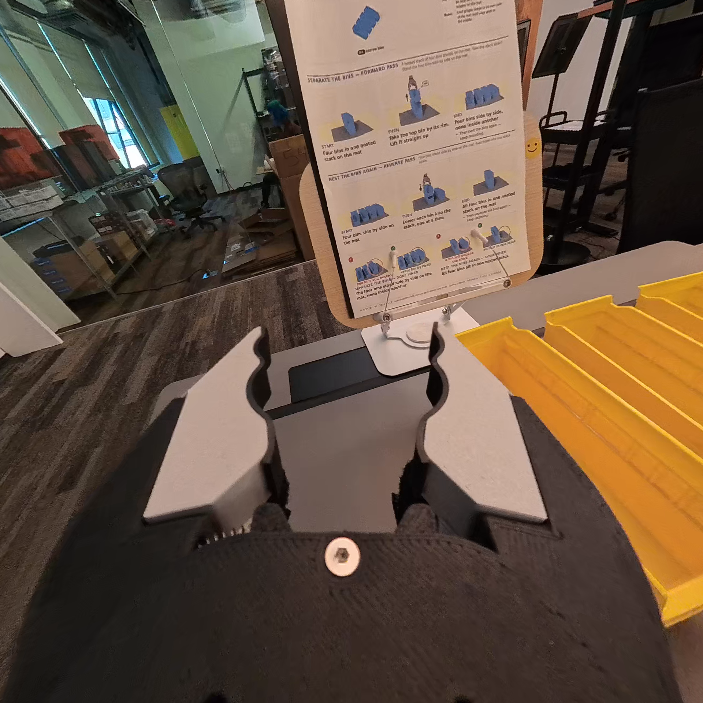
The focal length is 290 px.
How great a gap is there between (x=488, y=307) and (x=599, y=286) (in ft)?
0.747

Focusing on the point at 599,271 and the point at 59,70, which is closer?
the point at 599,271

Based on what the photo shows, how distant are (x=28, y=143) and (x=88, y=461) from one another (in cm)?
309.0

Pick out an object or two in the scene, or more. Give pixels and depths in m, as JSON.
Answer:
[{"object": "bins", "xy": [570, 437], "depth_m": 0.347}, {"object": "wooden board", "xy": [533, 198], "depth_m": 0.429}, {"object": "black mat", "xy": [334, 374], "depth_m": 0.562}]

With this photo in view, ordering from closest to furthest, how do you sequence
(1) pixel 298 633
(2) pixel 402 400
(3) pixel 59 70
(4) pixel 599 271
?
(1) pixel 298 633, (2) pixel 402 400, (4) pixel 599 271, (3) pixel 59 70

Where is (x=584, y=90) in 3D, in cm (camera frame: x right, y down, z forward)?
(264.8, -296.4, 334.6)

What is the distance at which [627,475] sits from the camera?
0.291m

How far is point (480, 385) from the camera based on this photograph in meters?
0.094

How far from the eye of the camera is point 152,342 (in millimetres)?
2241

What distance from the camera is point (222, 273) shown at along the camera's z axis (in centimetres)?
280.3

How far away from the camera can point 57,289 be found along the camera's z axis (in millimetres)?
2759

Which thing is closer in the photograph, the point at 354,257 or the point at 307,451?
the point at 354,257

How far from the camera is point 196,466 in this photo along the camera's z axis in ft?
0.228

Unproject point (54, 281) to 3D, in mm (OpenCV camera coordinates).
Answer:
(-2743, -643, 2719)

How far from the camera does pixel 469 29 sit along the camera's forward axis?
1.168ft

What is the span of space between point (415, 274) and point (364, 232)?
0.094 m

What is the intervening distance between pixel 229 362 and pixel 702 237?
4.544 ft

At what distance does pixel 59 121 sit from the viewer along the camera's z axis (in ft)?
13.174
